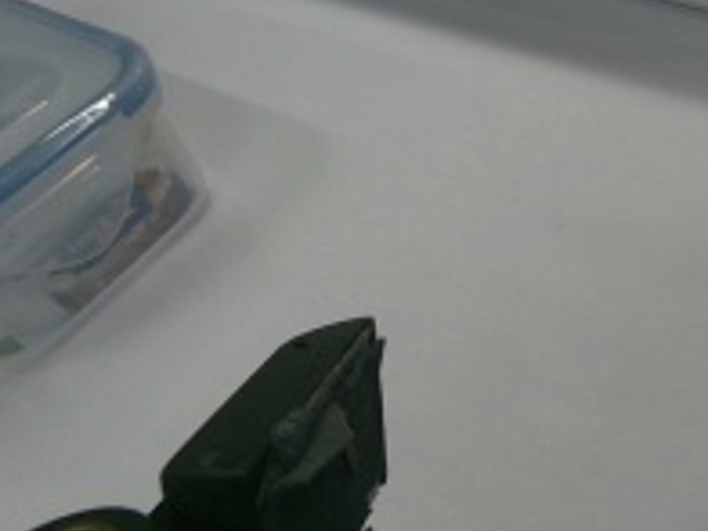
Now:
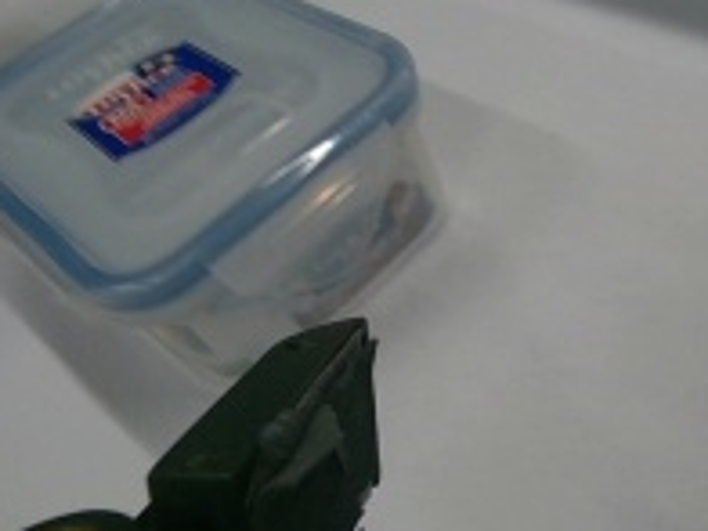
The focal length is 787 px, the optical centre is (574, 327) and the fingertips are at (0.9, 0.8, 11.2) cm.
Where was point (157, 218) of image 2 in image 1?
out of view
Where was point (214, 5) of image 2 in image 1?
out of view
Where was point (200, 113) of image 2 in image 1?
out of view
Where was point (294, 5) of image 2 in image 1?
[39, 12]
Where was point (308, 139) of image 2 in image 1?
[47, 131]
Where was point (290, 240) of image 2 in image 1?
[34, 223]
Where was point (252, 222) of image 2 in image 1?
out of view
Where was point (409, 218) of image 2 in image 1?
[167, 203]
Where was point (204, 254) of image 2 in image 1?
out of view
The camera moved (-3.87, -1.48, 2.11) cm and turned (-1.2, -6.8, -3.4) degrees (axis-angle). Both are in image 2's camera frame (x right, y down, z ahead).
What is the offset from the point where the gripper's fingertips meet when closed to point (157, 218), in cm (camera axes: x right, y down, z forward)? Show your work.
Match in image 1: out of view, so can't triangulate
Depth ≈ 16.6 cm
Right of the camera = (x - centre x) * depth / focal length = (157 - 574) * 16.6 / 787 = -8.8 cm
Down from the camera = (y - centre y) * depth / focal length = (218 - 327) * 16.6 / 787 = -2.3 cm
Offset = (right, down, depth) - fingertips = (-8.8, -2.3, 16.6) - (0.9, 0.8, 11.2) = (-9.7, -3.1, 5.4) cm
If I closed now, would that point be between the fingertips? no
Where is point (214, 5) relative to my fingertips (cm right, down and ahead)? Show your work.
Match in image 1: out of view, so can't triangulate
Depth ≈ 21.5 cm
Right of the camera = (x - centre x) * depth / focal length = (214 - 574) * 21.5 / 787 = -9.8 cm
Down from the camera = (y - centre y) * depth / focal length = (5 - 327) * 21.5 / 787 = -8.8 cm
Offset = (right, down, depth) - fingertips = (-9.8, -8.8, 21.5) - (0.9, 0.8, 11.2) = (-10.7, -9.6, 10.3) cm
If I closed now, would that point be between the fingertips? no
